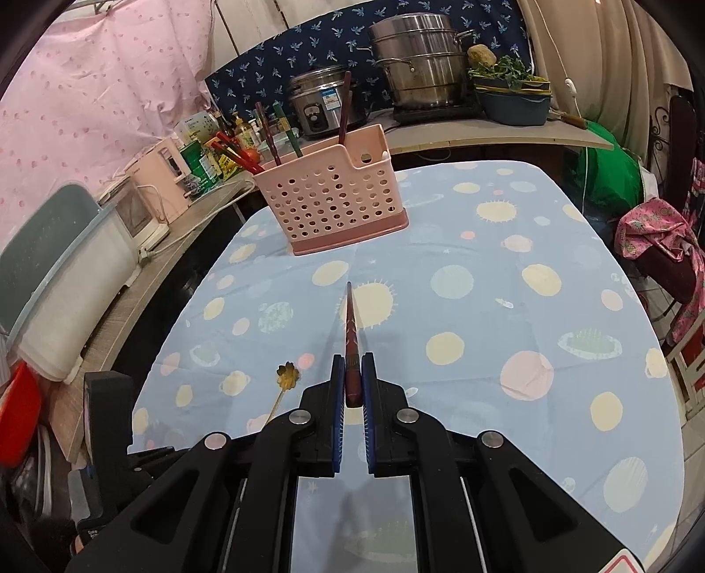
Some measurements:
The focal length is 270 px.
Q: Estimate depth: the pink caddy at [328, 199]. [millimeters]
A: Maybe 354 mm.
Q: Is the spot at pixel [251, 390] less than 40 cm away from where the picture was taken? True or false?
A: True
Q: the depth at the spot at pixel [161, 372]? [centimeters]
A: I'd say 33.6 cm.
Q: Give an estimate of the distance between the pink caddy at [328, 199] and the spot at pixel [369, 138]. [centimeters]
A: 10.8 cm or so.
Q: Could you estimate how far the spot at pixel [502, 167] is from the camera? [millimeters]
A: Estimated at 442 mm.
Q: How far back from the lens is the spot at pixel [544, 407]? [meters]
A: Maybe 0.163 m.
